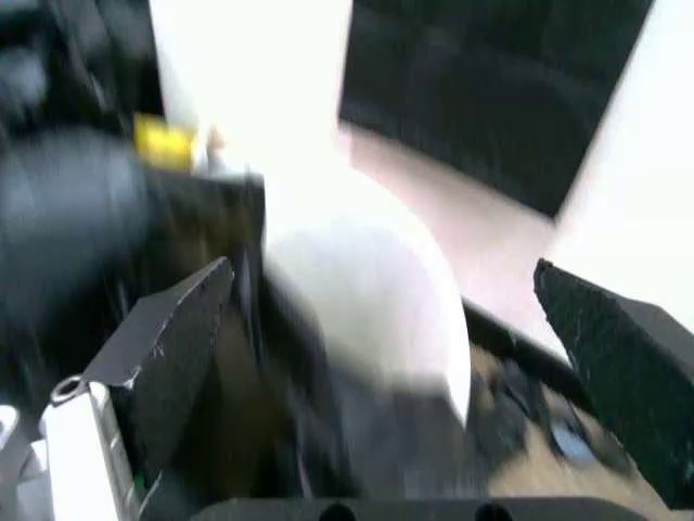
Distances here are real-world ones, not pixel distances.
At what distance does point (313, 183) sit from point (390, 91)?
21.0cm

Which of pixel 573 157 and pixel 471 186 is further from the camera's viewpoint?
pixel 471 186

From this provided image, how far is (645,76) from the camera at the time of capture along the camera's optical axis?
0.370m

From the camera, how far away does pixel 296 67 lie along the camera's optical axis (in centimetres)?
57.3

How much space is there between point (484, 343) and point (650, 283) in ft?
0.801

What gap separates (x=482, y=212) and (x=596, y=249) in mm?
150

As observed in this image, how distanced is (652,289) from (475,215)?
0.227 meters

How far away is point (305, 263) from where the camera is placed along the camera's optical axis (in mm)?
363

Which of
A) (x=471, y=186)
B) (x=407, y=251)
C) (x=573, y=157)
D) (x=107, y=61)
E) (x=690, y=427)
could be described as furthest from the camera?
(x=107, y=61)

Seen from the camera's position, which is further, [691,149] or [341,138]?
[341,138]

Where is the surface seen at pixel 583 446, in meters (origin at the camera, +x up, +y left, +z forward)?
(-0.213, -0.372, 0.535)

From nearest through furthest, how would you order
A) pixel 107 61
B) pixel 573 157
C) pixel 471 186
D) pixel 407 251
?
pixel 407 251 → pixel 573 157 → pixel 471 186 → pixel 107 61

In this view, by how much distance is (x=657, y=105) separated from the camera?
37.2 centimetres

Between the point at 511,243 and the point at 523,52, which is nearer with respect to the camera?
the point at 523,52

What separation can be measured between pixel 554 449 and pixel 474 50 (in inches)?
18.01

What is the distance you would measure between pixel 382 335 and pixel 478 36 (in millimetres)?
284

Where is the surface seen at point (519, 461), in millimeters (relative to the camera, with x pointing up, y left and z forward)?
(-222, -263, 517)

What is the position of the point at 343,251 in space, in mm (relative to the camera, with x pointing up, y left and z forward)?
(8, 0, 357)

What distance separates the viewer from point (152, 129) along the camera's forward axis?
27.34 inches

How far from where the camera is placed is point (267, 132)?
66.2 cm

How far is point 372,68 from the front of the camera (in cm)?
48.2

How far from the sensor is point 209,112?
28.42 inches

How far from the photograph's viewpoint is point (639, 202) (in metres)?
0.413
